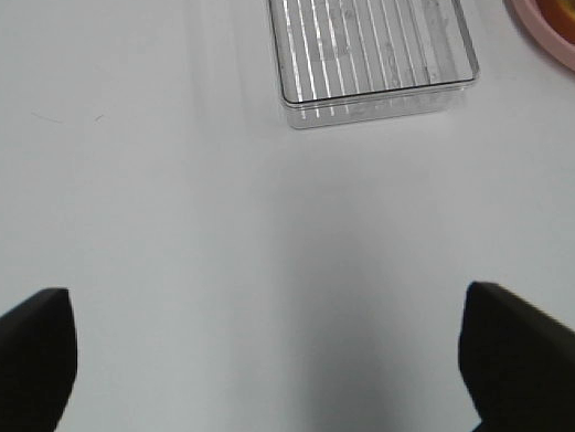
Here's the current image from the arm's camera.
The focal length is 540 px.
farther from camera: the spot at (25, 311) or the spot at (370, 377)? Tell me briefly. The spot at (370, 377) sits farther back.
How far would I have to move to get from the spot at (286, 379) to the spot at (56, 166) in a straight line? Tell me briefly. Around 21.9 cm.
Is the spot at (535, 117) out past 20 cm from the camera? yes
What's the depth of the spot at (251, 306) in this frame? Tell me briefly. Maybe 36.1 cm.
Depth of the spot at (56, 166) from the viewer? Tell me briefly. 38.8 cm, roughly.
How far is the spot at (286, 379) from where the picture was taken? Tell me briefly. It's 34.7 cm away.
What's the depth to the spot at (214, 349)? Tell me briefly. Its depth is about 35.2 cm.
